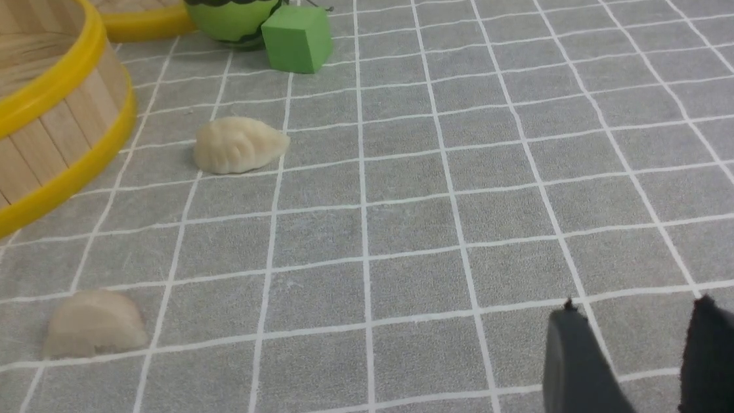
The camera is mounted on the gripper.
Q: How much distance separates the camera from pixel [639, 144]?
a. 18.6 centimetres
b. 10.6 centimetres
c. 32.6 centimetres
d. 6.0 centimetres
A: c. 32.6 centimetres
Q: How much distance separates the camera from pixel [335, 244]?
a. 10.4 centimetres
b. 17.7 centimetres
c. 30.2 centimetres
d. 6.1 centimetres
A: c. 30.2 centimetres
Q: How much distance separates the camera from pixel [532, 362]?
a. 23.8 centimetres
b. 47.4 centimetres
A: a. 23.8 centimetres
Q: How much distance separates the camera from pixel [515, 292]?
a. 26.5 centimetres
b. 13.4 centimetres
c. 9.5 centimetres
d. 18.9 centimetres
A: a. 26.5 centimetres
